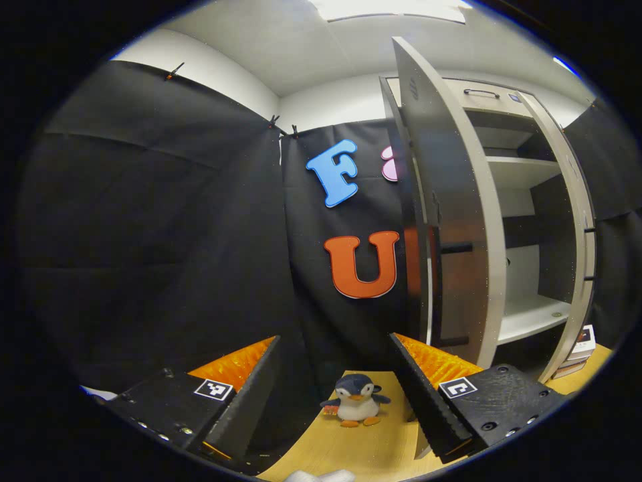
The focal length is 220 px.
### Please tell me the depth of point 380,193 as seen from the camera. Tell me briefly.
Roughly 38.6 inches.

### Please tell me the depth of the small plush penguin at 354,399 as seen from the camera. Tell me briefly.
Roughly 18.3 inches.

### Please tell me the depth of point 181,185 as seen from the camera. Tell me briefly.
Roughly 22.4 inches.

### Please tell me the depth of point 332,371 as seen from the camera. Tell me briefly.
Roughly 39.2 inches.

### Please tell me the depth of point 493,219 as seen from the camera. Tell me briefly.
Roughly 4.6 inches.

